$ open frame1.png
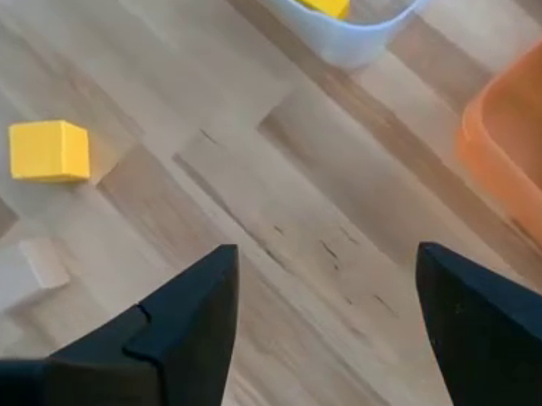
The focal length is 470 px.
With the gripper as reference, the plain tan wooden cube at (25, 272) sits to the left.
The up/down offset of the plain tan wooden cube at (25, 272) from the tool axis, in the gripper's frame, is 7.4 cm down.
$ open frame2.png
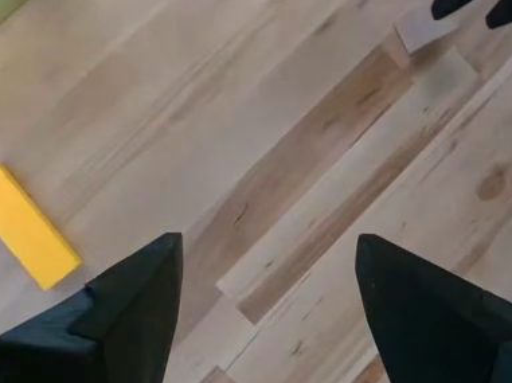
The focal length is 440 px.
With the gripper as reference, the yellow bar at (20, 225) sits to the left.
